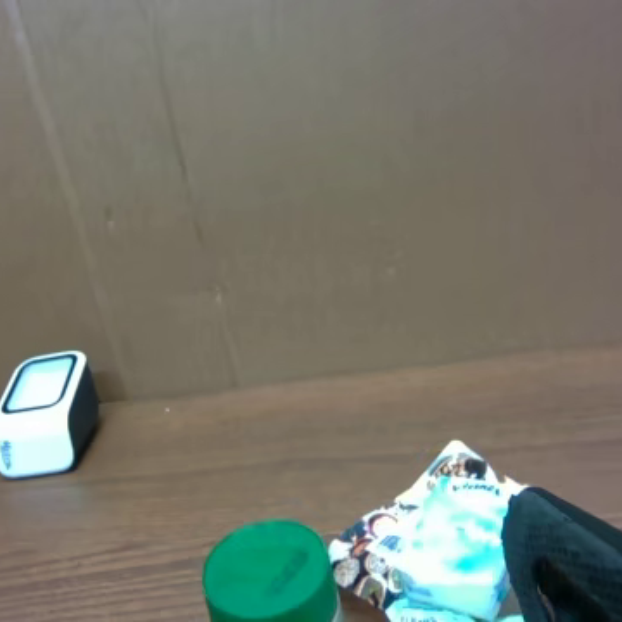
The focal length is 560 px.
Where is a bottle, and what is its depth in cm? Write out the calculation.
Pixel: (268, 581)
Opposite edges: (204, 571), (330, 571)
Span in pixels = 330 - 204 = 126 px
Actual span ≈ 6.3 cm
Depth = focal length · actual span / span in pixels = 560 · 6.3 / 126 = 28.0 cm
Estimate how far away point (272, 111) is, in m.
0.559
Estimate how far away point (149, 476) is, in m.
0.535
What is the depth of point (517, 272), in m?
0.567
